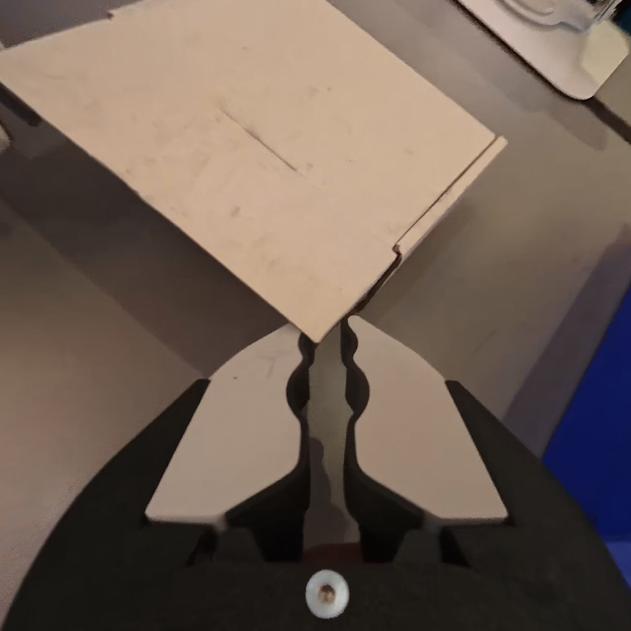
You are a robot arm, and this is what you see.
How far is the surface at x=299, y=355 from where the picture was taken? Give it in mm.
104 millimetres

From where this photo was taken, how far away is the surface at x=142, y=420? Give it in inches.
5.8 inches

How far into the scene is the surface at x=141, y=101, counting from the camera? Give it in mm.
142 millimetres

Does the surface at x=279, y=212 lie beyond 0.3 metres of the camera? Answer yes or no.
no

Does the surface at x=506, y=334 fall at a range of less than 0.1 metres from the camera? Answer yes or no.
no

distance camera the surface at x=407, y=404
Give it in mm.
84 millimetres

